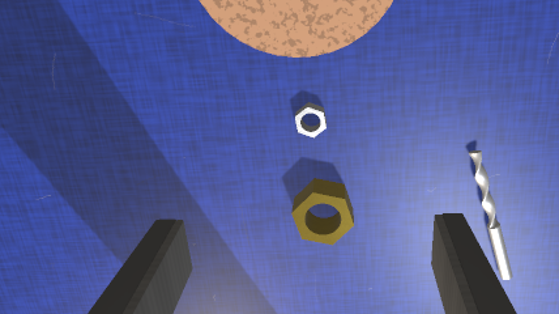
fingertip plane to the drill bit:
75 millimetres
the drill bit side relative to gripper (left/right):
right
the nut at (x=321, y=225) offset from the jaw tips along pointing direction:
74 millimetres
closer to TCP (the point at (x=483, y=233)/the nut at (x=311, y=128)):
the nut at (x=311, y=128)
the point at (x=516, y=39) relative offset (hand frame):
84 millimetres right, then 38 millimetres up, then 84 millimetres forward
